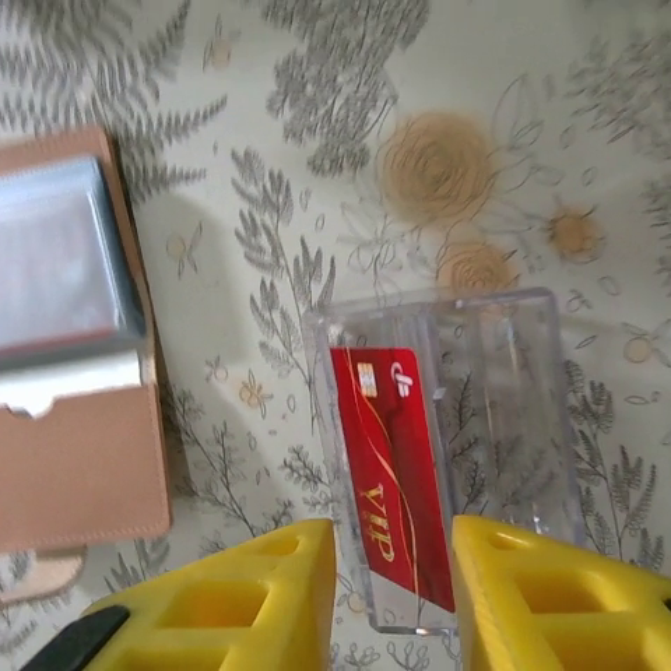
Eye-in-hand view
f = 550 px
1. If this image were split down the middle into two tiles, which tile would lack the part of the stitched tan card holder at (73, 475), right or left?
right
2. To centre the stitched tan card holder at (73, 475) by trimming the frame, which side should I trim, left or right?
right
